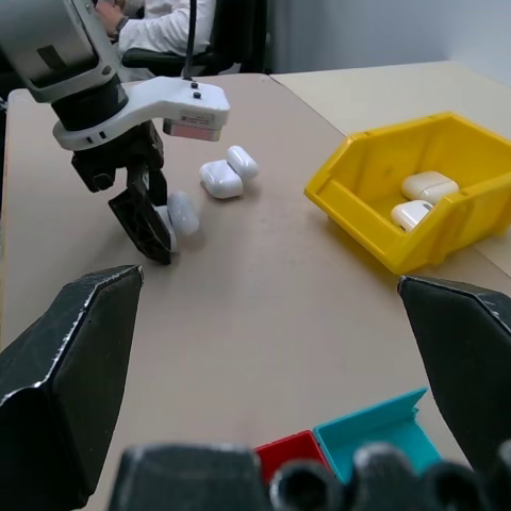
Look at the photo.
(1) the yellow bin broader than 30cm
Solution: no
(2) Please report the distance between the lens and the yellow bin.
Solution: The yellow bin sits 37.6cm from the camera.
